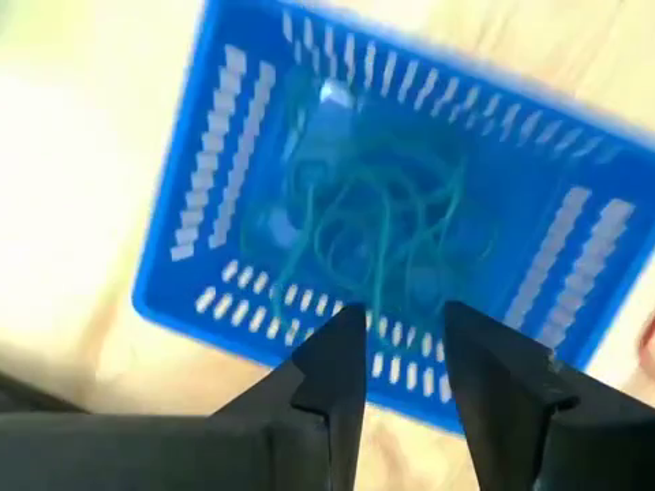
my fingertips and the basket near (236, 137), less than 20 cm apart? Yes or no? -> Yes
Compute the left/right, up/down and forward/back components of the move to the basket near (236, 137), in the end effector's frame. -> Left 5.6 cm, then up 3.9 cm, then forward 7.1 cm
